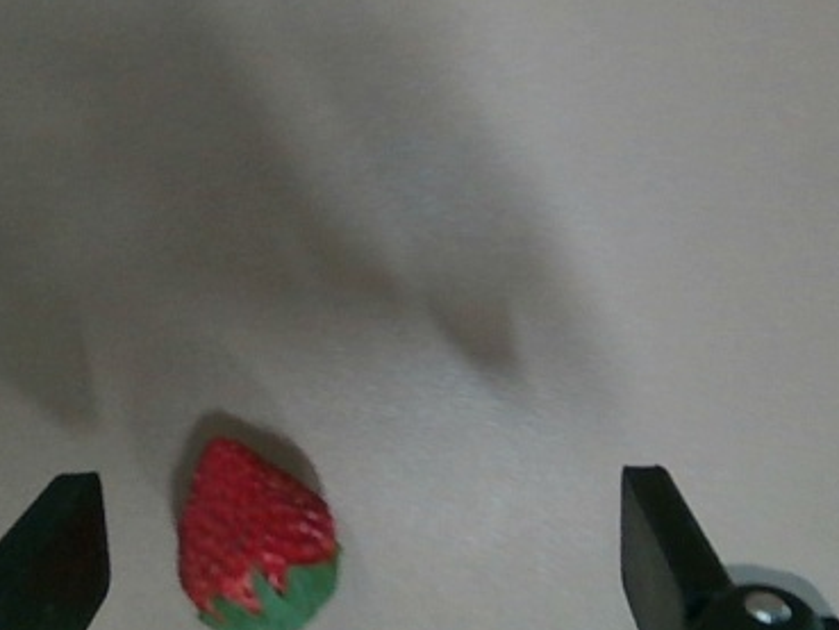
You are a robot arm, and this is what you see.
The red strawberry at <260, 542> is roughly 3.2 centimeters across.
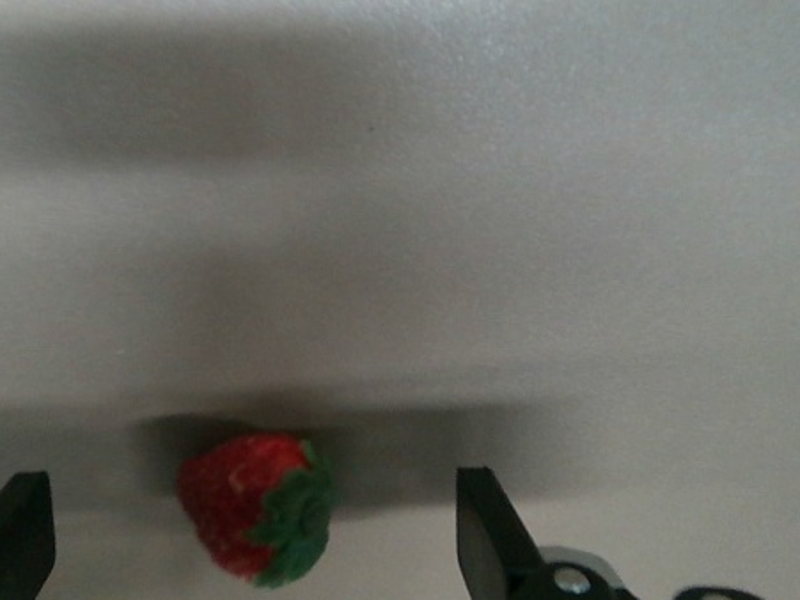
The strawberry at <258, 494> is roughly 3.2 centimeters across.
